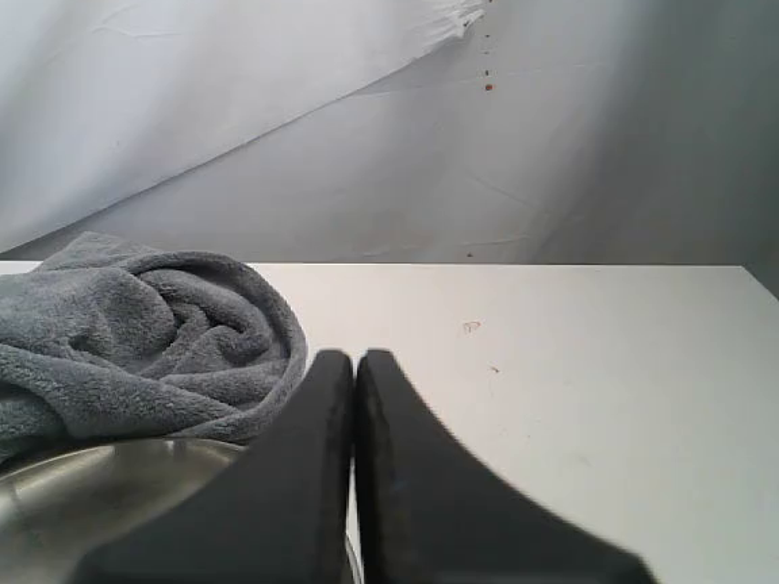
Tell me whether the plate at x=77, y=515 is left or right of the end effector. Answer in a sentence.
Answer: I'd say left.
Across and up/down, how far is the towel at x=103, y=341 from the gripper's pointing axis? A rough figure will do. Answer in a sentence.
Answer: Go 17 centimetres left and 16 centimetres down.
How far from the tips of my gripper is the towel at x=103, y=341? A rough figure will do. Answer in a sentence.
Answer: Distance is 41 centimetres.
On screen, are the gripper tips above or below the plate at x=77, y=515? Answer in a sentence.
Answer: In the shot, the gripper tips are above the plate at x=77, y=515.
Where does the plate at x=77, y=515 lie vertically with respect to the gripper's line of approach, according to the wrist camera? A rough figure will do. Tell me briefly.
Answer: Approximately 21 centimetres down.
